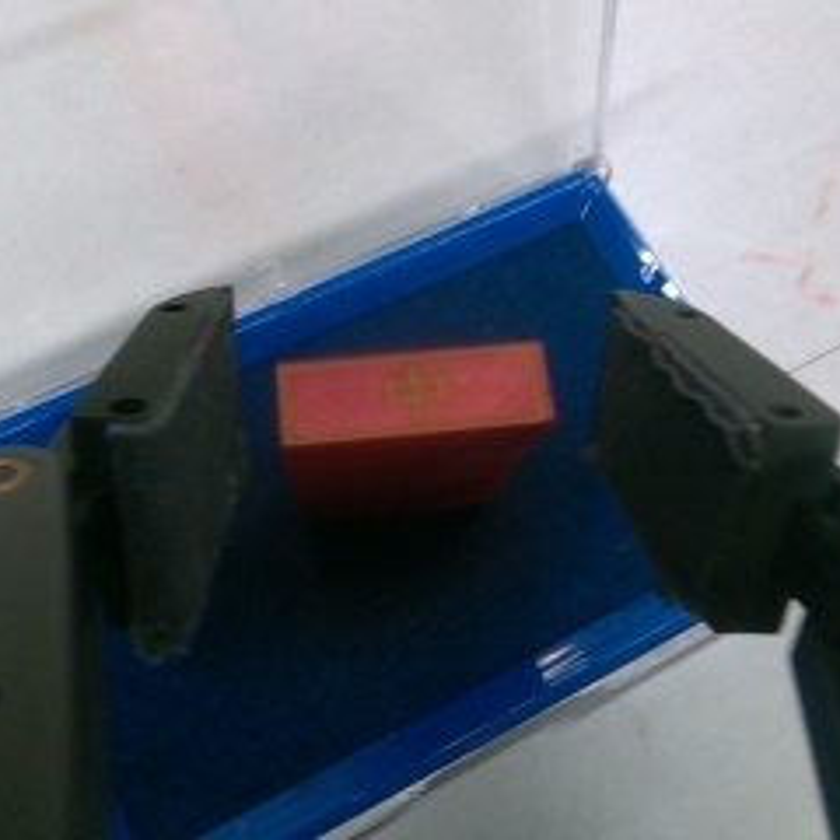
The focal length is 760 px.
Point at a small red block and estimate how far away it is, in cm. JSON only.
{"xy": [414, 425], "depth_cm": 9.3}
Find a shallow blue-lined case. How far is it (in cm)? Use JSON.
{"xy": [467, 701], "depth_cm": 11.9}
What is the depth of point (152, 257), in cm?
16.1
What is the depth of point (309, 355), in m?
0.141
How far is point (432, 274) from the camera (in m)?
0.144
